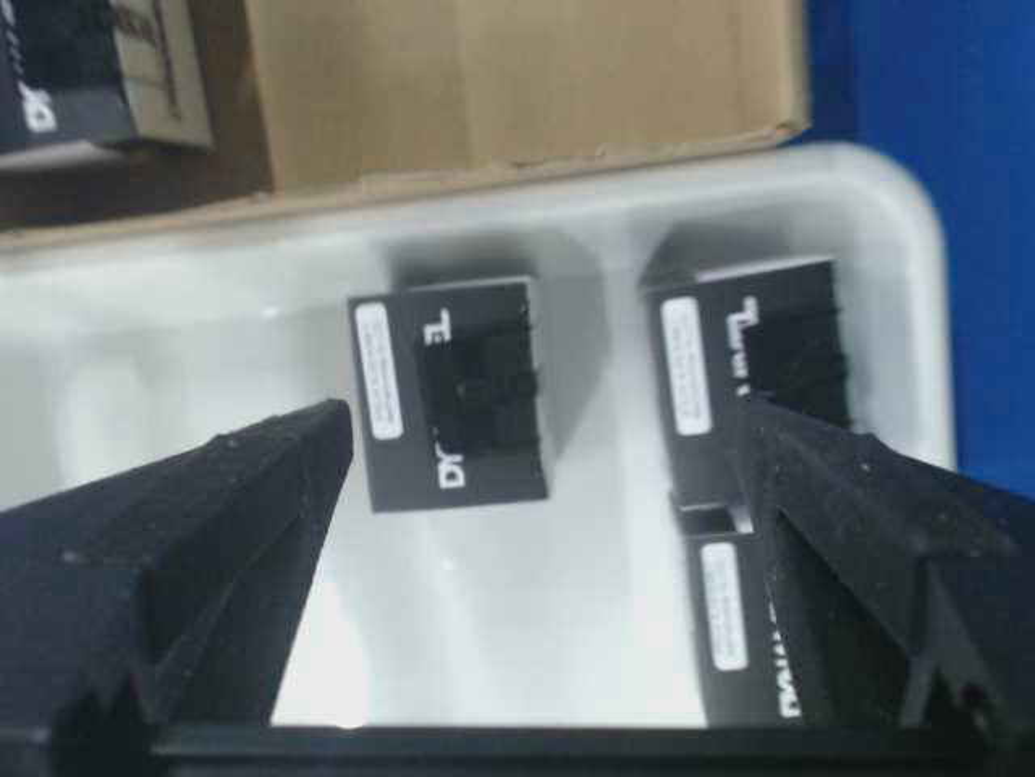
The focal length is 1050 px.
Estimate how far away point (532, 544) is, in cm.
33.3
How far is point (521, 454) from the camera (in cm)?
27.0
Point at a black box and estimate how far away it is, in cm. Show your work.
Pixel: (447, 365)
Edges: (440, 287), (462, 506)
Size in the image = √((462 - 440)² + (506 - 287)²) = 220 px
Physical size ≈ 5.7 cm
Distance from the camera = focal length × physical size / size in the image = 1050 × 5.7 / 220 = 27.2 cm
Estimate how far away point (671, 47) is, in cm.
30.8
